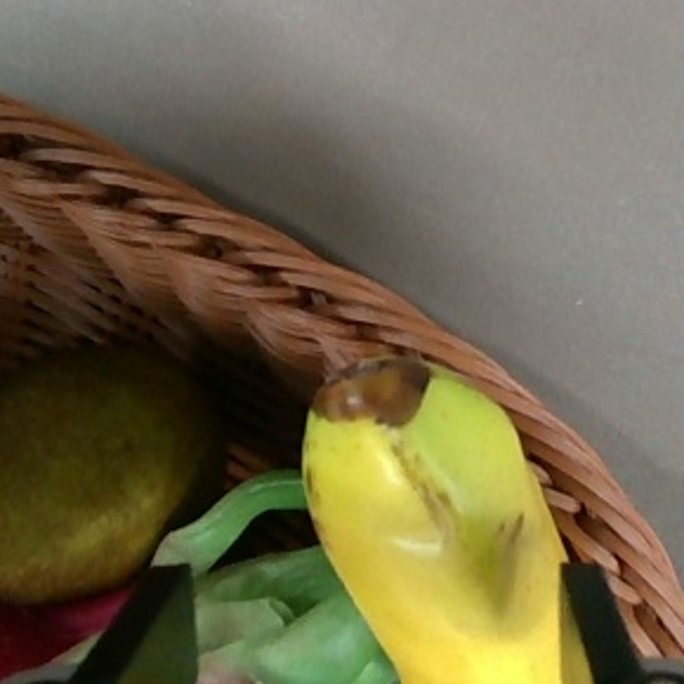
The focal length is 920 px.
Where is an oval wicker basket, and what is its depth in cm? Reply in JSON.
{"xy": [64, 244], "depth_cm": 23.8}
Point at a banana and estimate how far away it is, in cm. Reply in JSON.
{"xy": [425, 503], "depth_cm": 14.1}
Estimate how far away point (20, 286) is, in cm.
25.9
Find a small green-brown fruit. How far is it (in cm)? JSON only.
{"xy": [55, 484], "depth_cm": 20.3}
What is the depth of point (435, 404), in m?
0.14
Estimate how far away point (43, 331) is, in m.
0.26
